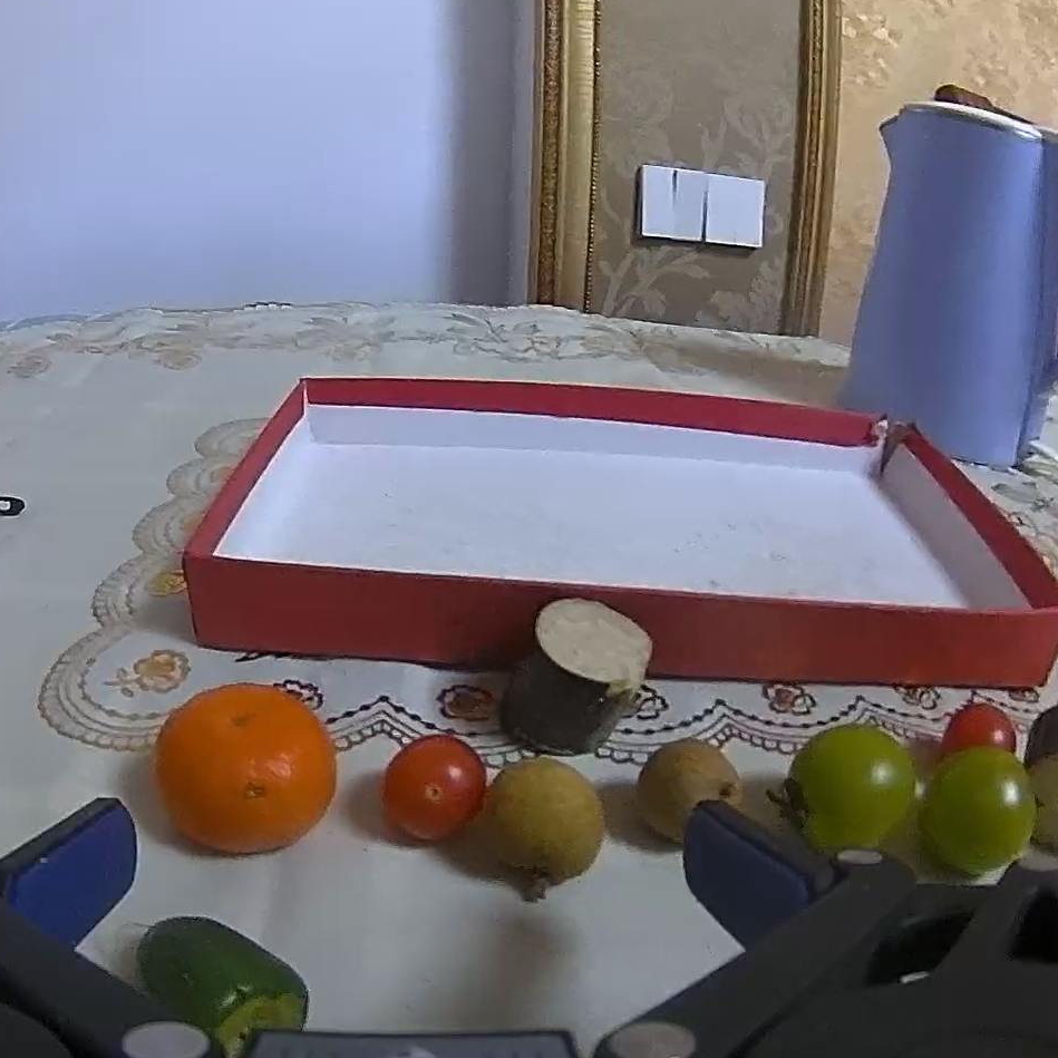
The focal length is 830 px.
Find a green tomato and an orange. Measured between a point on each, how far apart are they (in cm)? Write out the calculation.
Green tomato: at (976, 823), depth ≈ 16.9 cm
Orange: at (244, 757), depth ≈ 18.2 cm
Difference in the image plane ≈ 18.0 cm
Depth difference = 18.2 - 16.9 = 1.3 cm
Distance = sqrt(difference in the image plane^2 + depth difference^2) = sqrt(18.0^2 + 1.3^2) = 18.0 cm
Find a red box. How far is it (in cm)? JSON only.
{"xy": [392, 515], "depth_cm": 34.1}
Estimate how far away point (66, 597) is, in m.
0.29
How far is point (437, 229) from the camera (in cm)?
94.2
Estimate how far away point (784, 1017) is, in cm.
6.4
